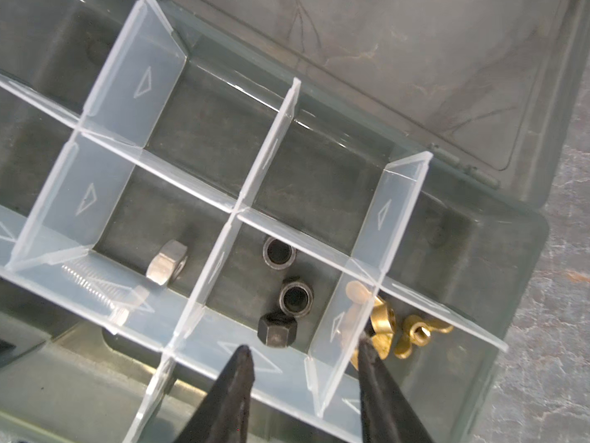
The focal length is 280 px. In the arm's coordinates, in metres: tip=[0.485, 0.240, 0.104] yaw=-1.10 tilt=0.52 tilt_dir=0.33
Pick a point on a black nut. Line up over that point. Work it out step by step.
Black nut: at (277, 328)
Spot straight below the gripper: (294, 300)
Error right in the image ≈ -0.011 m
Error up in the image ≈ -0.011 m
Image right, in the arm's axes = (cos(yaw), sin(yaw)) = (cos(-1.10), sin(-1.10)) = (0.454, -0.891)
Image up, in the arm's axes = (-sin(yaw), cos(yaw)) = (0.891, 0.454)
Move = error right × image right + error up × image up = -0.011 × (0.454, -0.891) + (-0.011) × (0.891, 0.454) = (-0.015, 0.005) m
Target = tip + move = (0.485, 0.240) + (-0.015, 0.005) = (0.470, 0.245) m
Distance to move = √((-0.015)² + 0.005²) = 0.016 m
Lined up to begin with (within 0.02 m)? 0.016 < 0.02, so yes
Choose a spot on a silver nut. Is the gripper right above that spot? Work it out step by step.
Silver nut: at (169, 260)
Spot straight below the gripper: (294, 300)
Error right in the image ≈ -0.070 m
Error up in the image ≈ 0.026 m
Image right, in the arm's axes = (cos(yaw), sin(yaw)) = (cos(-1.10), sin(-1.10)) = (0.454, -0.891)
Image up, in the arm's axes = (-sin(yaw), cos(yaw)) = (0.891, 0.454)
Move = error right × image right + error up × image up = -0.070 × (0.454, -0.891) + 0.026 × (0.891, 0.454) = (-0.009, 0.074) m
Target = tip + move = (0.485, 0.240) + (-0.009, 0.074) = (0.476, 0.314) m
Distance to move = √((-0.009)² + 0.074²) = 0.075 m
Lined up (within 0.02 m)? 0.075 ≥ 0.02, so no
